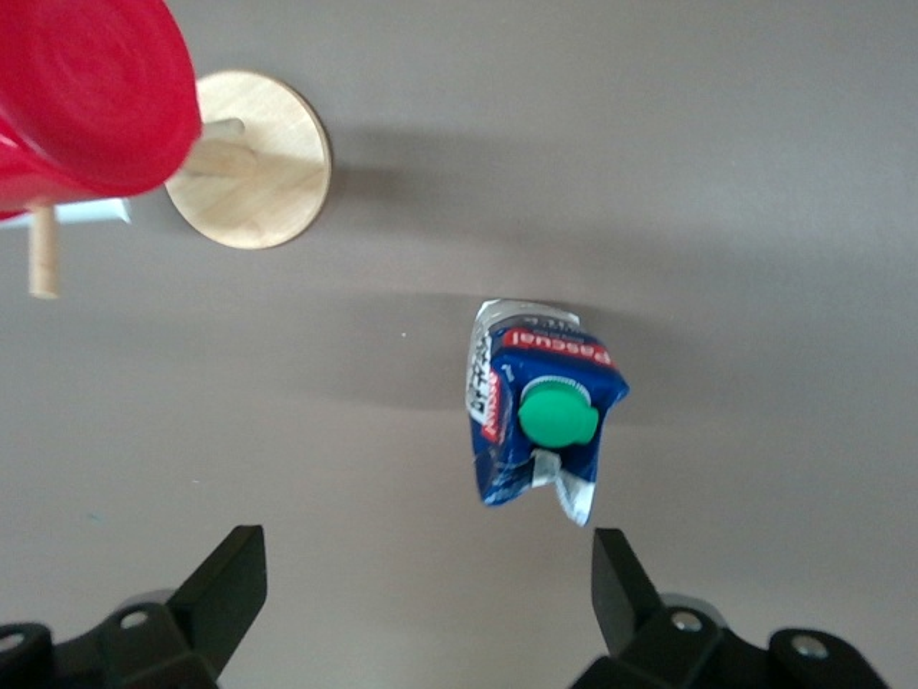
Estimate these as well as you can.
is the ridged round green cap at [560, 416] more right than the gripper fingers yes
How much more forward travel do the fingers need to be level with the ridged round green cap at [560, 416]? About 9.4 centimeters along the axis.
